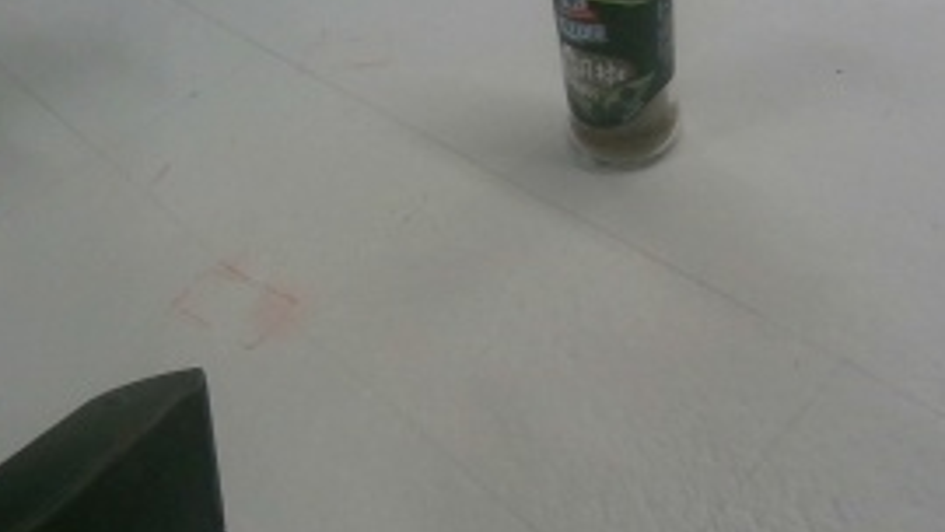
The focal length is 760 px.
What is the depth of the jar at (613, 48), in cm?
24.4
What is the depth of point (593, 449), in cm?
20.8
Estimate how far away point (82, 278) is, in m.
0.287
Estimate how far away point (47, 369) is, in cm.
26.2
